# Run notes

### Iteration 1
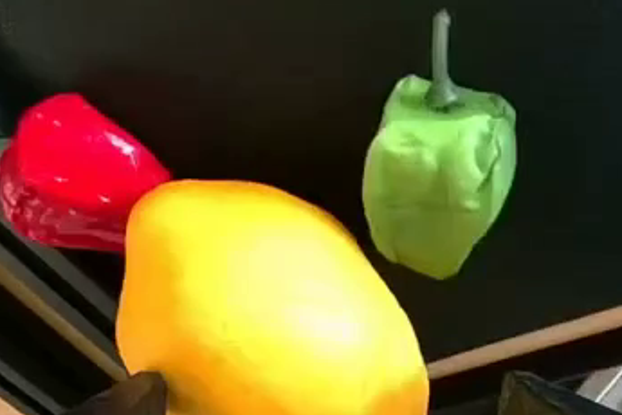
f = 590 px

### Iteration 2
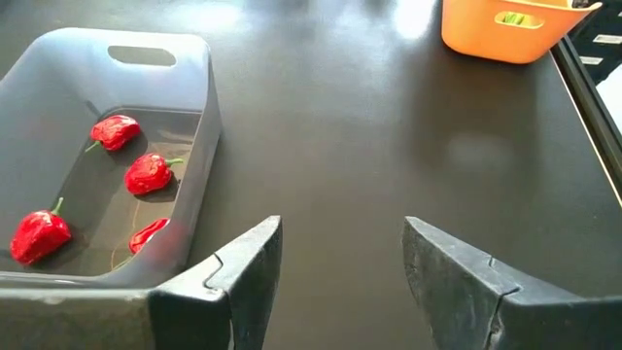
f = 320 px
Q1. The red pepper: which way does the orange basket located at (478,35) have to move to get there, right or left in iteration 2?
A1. left

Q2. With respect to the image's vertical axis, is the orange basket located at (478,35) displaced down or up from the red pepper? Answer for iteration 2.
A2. up

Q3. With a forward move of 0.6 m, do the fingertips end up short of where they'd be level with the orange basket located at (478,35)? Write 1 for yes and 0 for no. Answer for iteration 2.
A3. 0

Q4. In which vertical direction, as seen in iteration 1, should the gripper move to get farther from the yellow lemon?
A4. down

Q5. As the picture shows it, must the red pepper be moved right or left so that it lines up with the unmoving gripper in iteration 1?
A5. right

